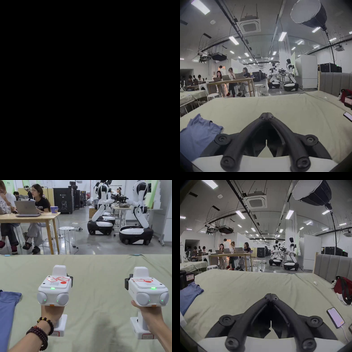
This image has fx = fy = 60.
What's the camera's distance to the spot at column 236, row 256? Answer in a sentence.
The spot at column 236, row 256 sits about 2.66 m away.
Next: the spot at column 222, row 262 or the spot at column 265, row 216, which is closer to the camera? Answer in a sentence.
The spot at column 222, row 262 is closer to the camera.
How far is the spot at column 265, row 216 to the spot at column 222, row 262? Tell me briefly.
About 6.37 m, straight-line.
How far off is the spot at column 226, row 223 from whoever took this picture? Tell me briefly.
Looks like 5.71 m.
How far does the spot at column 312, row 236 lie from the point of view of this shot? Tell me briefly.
Maybe 2.25 m.
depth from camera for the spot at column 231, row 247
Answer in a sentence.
It's about 2.41 m away.
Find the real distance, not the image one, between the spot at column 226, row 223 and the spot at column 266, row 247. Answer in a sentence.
It comes to 6.10 m.
